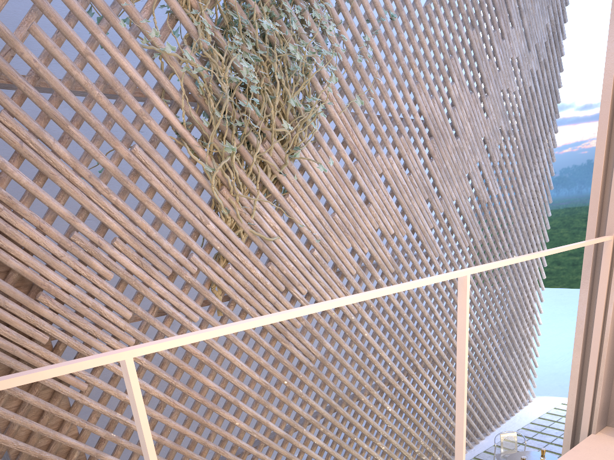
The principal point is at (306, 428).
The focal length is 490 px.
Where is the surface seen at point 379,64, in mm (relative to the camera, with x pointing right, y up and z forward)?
(377, 1899, 2572)

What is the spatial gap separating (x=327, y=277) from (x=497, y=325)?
2386mm

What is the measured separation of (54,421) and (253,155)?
52.8 inches

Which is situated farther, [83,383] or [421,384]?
[421,384]

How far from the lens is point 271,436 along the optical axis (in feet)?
8.86

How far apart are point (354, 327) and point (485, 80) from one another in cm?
209

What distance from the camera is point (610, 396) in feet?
4.22

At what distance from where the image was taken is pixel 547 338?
7.51 meters

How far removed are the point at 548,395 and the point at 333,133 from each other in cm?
401

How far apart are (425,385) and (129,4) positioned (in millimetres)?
2752

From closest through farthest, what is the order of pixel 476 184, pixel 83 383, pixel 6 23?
pixel 83 383
pixel 6 23
pixel 476 184

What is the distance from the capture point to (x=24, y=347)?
5.32 ft

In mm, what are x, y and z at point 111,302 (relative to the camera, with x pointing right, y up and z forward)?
(-711, 458, 1791)

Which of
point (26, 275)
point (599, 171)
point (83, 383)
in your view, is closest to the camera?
point (599, 171)

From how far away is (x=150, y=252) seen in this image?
73.5 inches

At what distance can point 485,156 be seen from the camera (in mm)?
3518

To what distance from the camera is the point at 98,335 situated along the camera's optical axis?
179cm

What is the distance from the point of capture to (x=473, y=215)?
3555 millimetres

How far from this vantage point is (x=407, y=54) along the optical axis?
8.89 feet

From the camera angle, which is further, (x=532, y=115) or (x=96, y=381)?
(x=532, y=115)

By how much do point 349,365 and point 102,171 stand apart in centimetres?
157

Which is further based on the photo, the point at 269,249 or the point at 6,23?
the point at 6,23

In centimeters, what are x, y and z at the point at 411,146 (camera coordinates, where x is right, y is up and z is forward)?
(61, 165, 288)
